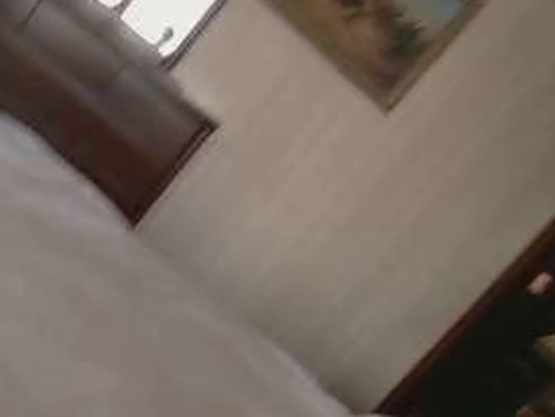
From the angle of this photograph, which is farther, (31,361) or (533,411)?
(533,411)

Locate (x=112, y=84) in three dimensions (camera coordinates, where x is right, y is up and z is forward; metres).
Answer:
(-0.585, 0.433, 2.873)

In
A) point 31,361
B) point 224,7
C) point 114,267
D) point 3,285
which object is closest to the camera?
point 31,361

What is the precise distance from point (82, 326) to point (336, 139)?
2782 mm

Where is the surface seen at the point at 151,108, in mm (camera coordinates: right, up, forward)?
(-456, 352, 2920)

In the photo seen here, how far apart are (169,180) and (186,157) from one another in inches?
4.03

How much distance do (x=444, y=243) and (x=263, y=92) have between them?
108.3cm

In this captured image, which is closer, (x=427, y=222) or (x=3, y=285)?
(x=3, y=285)

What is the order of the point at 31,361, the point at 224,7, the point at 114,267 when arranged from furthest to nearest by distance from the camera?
1. the point at 224,7
2. the point at 114,267
3. the point at 31,361

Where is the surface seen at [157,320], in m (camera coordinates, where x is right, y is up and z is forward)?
(-0.164, -0.152, 1.077)

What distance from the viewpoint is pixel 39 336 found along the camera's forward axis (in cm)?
74.4

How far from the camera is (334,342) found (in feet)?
12.31

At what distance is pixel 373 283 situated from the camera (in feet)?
12.23

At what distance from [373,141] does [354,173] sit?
0.518ft

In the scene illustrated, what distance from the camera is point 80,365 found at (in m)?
0.75

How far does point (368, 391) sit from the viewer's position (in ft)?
12.58

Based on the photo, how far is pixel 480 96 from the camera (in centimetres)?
363.9

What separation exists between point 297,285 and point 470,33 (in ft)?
4.25

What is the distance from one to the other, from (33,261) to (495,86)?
303.1 centimetres

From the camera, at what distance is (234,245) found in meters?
3.56

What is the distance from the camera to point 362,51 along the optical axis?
349.2 centimetres

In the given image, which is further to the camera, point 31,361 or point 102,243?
point 102,243

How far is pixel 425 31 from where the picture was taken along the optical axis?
3524mm
